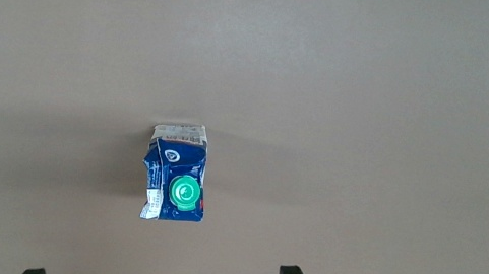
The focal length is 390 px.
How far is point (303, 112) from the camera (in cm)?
59.3
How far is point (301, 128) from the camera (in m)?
0.597
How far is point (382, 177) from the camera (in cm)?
60.8
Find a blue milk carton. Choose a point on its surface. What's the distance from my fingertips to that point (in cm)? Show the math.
Where the fingertips would meet: pixel (163, 273), depth ≈ 16.4 cm
Blue milk carton: pixel (177, 156), depth ≈ 41.9 cm
Forward = object depth - fingertip depth = 41.9 - 16.4 = 25.5 cm
Right of the fingertips ≈ -0.2 cm
Down from the fingertips ≈ -3.2 cm
Total distance = √(forward² + right² + down²) = √(25.5² + (-0.2)² + (-3.2)²) = 25.7 cm
